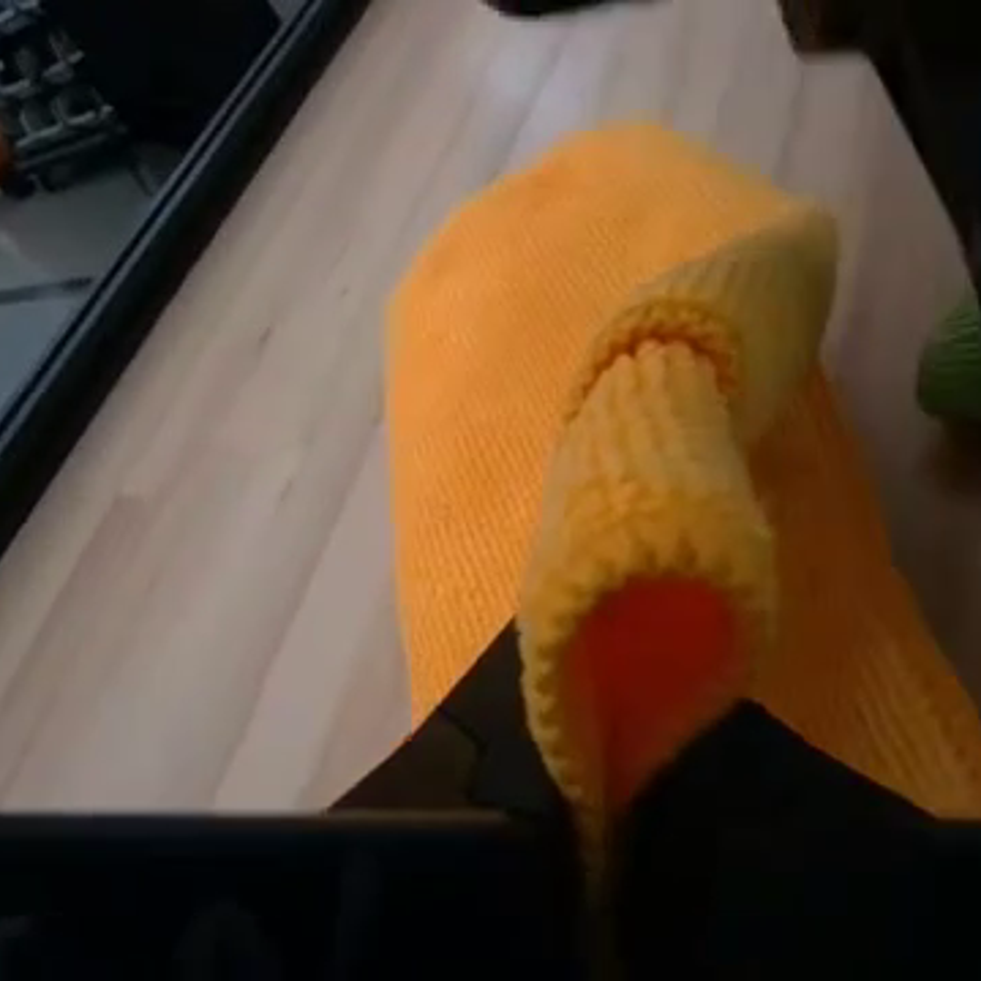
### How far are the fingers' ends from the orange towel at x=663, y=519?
About 5.0 centimetres.

